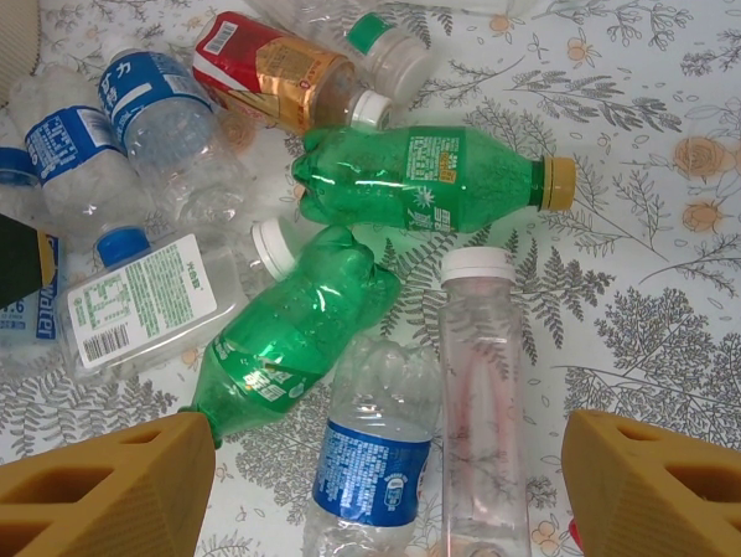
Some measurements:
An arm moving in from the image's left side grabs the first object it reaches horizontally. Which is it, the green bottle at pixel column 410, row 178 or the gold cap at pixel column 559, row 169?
the green bottle
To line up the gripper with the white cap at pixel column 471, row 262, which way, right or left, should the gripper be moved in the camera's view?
right
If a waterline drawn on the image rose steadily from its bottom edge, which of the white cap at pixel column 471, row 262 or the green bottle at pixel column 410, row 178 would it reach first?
the white cap
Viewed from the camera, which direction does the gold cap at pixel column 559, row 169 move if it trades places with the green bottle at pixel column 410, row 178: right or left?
left
